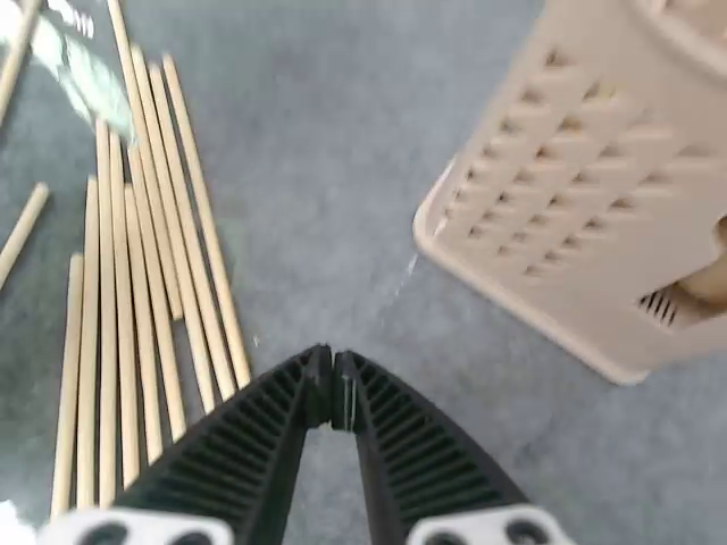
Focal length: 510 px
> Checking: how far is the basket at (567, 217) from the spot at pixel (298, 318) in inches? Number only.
4.9
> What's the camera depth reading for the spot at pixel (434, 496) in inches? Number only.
3.3
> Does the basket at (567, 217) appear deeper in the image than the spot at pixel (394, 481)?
Yes.
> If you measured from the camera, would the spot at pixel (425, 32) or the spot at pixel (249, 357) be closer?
spot at pixel (249, 357)
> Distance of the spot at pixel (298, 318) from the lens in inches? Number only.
9.5
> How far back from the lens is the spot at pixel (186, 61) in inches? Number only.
11.0
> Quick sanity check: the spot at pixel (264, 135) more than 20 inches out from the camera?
No.
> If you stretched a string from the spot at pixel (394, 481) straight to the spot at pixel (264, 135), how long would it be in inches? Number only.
8.8
